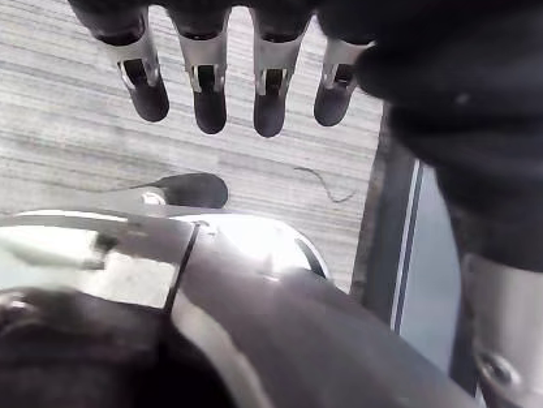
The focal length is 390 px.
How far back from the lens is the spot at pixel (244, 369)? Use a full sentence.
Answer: The scene depth at the spot at pixel (244, 369) is 3.9 inches.
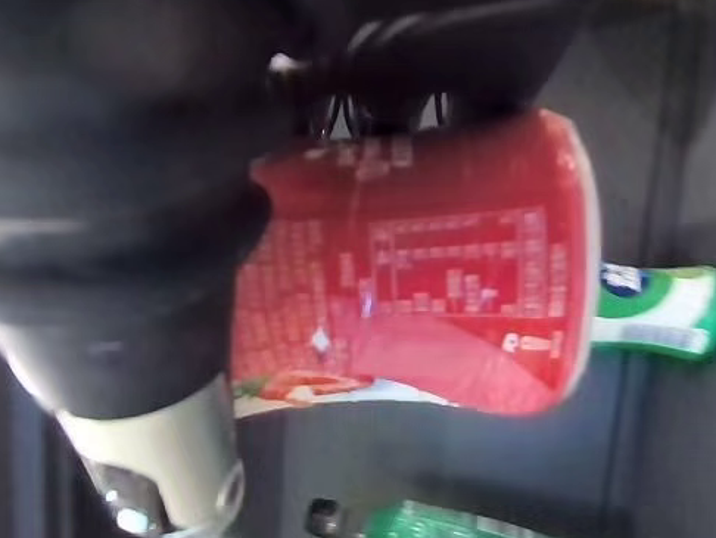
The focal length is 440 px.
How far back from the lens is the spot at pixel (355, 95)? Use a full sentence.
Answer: The scene depth at the spot at pixel (355, 95) is 3.5 inches.
